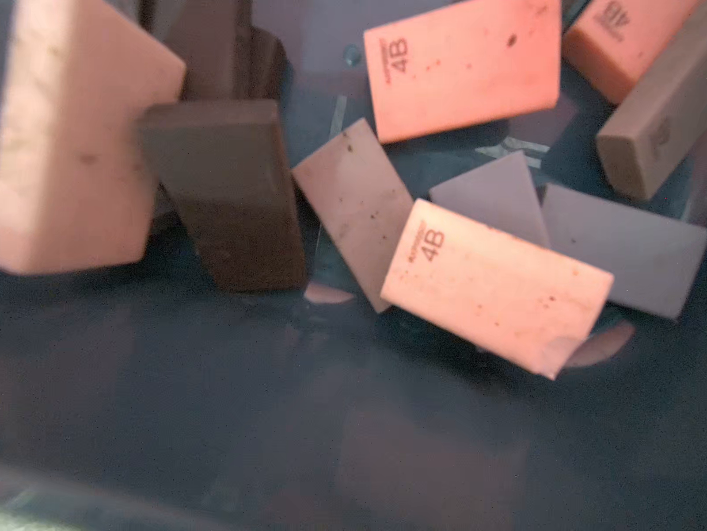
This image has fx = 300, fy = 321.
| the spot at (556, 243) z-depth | 7.9 centimetres |
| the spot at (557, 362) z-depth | 6.3 centimetres |
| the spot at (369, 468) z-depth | 4.3 centimetres |
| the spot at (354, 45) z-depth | 8.7 centimetres |
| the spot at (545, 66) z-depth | 6.7 centimetres |
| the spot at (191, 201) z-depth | 6.5 centimetres |
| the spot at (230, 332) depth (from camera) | 6.6 centimetres |
